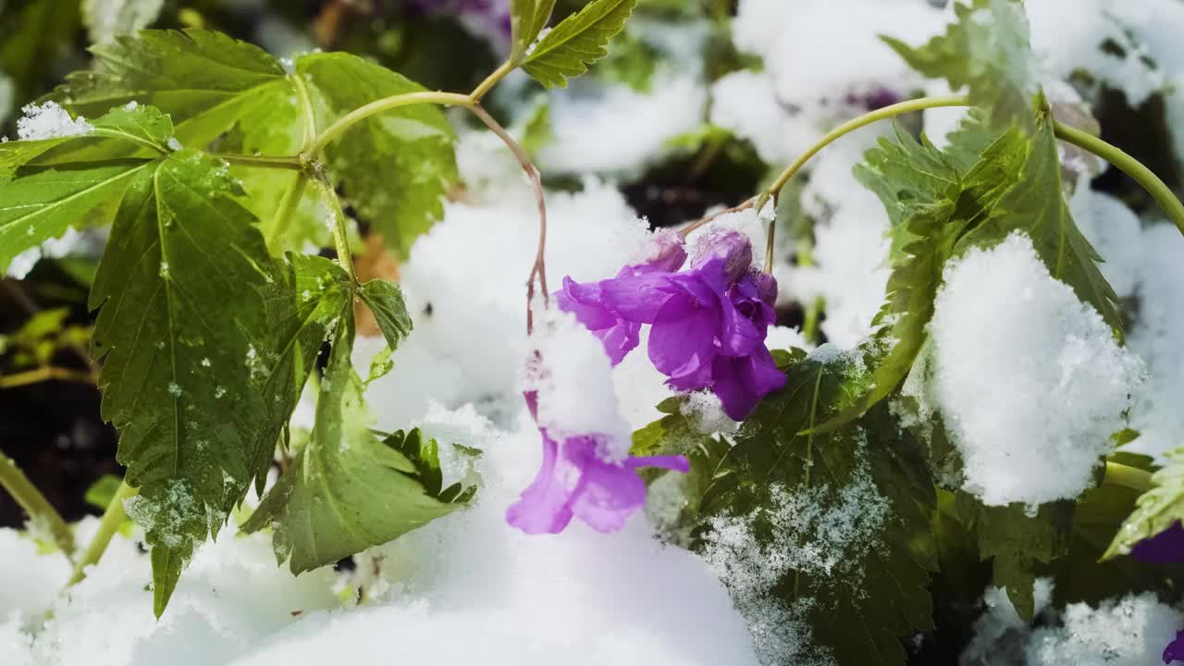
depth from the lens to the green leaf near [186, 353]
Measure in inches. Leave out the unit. 6.4
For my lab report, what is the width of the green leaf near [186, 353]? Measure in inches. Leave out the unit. 0.9
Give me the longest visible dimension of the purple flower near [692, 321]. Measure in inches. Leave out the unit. 1.2
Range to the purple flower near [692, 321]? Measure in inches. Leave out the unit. 6.6
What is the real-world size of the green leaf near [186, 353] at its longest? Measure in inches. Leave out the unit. 2.3
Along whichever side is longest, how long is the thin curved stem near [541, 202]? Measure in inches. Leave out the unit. 1.2
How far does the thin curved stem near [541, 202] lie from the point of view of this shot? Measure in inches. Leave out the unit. 6.7
